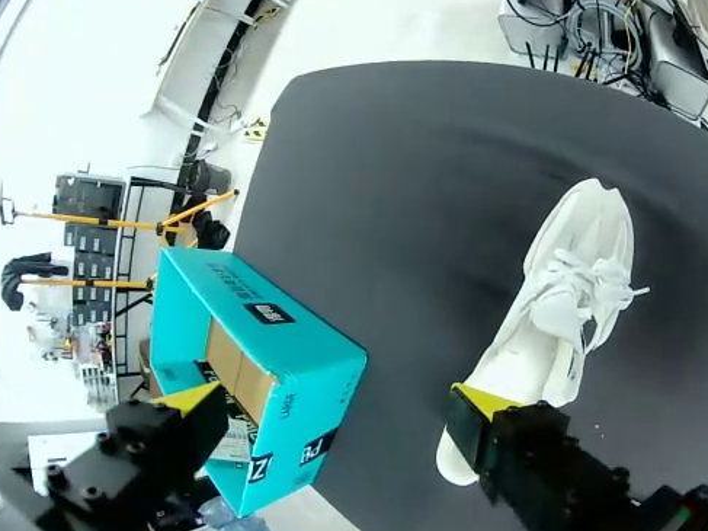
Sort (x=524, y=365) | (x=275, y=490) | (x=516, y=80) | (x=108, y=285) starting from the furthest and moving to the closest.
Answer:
(x=108, y=285), (x=275, y=490), (x=516, y=80), (x=524, y=365)

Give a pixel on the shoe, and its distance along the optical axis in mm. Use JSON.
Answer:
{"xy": [560, 303], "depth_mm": 164}

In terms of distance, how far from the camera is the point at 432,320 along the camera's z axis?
0.341 metres

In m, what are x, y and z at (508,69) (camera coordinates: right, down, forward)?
(0.194, -0.244, 0.286)

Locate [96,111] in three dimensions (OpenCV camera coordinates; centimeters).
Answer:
(-218.4, -139.3, 168.4)

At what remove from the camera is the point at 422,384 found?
341 millimetres

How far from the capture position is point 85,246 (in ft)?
5.837

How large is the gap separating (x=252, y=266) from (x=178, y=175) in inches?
105.43

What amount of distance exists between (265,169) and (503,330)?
51.3 centimetres

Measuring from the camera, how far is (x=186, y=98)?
2.376 metres

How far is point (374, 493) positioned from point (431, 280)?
0.325 m

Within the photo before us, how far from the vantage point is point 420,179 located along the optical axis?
1.180ft

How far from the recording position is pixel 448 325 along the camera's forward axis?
1.077 ft

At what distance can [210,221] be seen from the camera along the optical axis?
7.015ft

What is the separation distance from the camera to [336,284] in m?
0.433

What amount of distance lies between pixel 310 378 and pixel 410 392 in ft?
0.425

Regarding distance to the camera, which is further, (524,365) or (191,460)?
(524,365)

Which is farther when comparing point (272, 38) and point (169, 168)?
point (169, 168)
